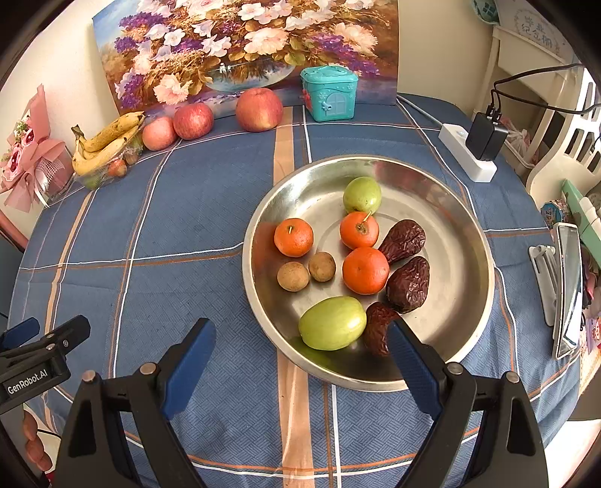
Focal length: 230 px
* **excess range of the spot at (124, 189) relative to the spot at (340, 199) (m):** 0.063
* **the spot at (237, 220) vs the green fruit near (332, 323) nearer:** green fruit near (332, 323)
* **spatial distance the green fruit near (332, 323) to the spot at (352, 326) (m):** 0.015
* **measured distance the spot at (237, 220) to the spot at (124, 189) (m):** 0.261
* **depth reading for the spot at (424, 293) (m):** 0.167
* **depth at the spot at (456, 133) (m):** 0.264
* **the spot at (332, 369) camera range (m):** 0.142
